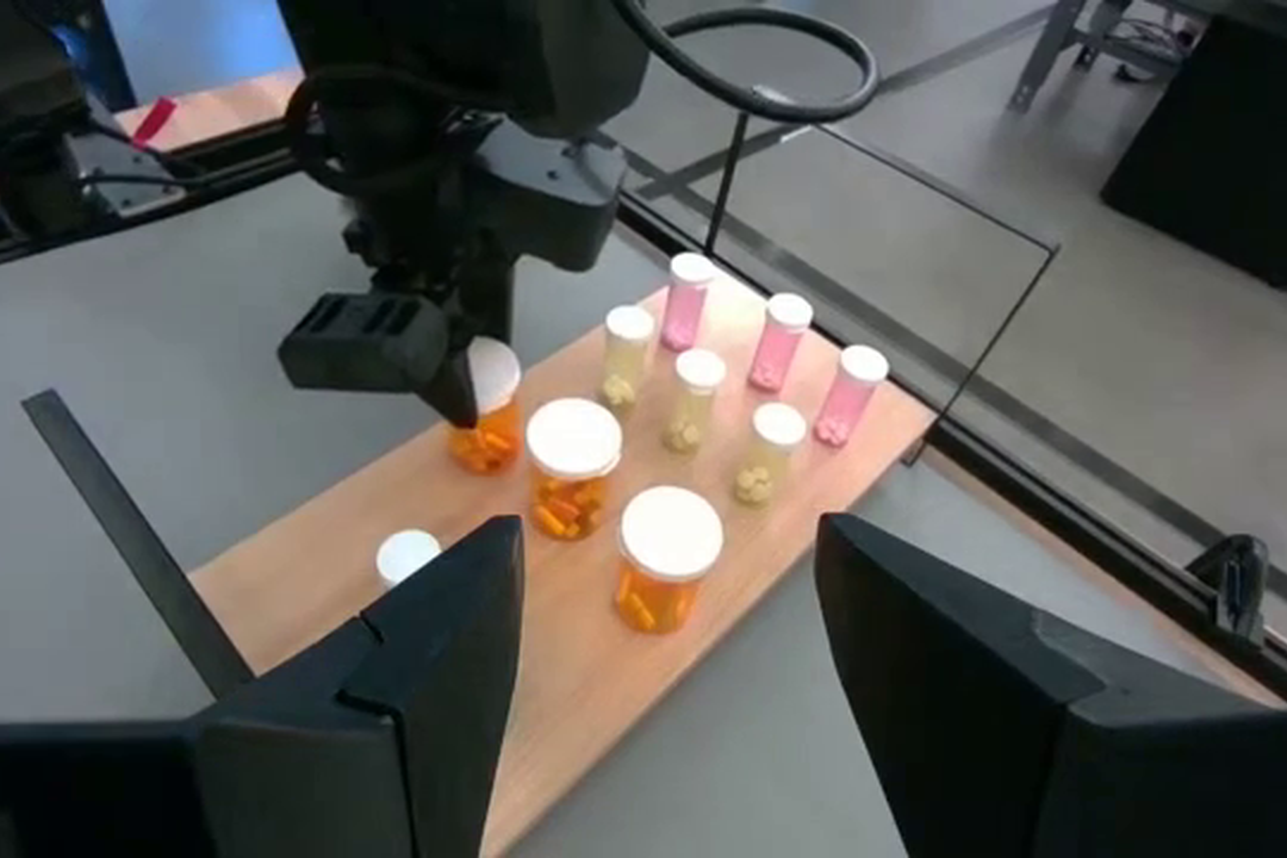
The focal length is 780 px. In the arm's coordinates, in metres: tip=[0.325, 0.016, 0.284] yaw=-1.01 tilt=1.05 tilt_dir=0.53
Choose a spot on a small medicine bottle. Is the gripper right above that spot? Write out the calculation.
Small medicine bottle: at (670, 523)
Going straight down, the gripper lands: below the picture
Offset right in the picture ≈ 0.023 m
Offset up in the picture ≈ 0.129 m
Picture right, in the arm's axes = (cos(yaw), sin(yaw)) = (cos(-1.01), sin(-1.01)) = (0.532, -0.847)
Picture up, in the arm's axes = (-sin(yaw), cos(yaw)) = (0.847, 0.532)
Move = offset right × picture right + offset up × picture up = 0.023 × (0.532, -0.847) + 0.129 × (0.847, 0.532) = (0.121, 0.049) m
Goal = tip + move = (0.325, 0.016) + (0.121, 0.049) = (0.446, 0.065) m
Distance to move = √(0.121² + 0.049²) = 0.131 m
Lined up (within 0.02 m)? 0.131 ≥ 0.02, so no
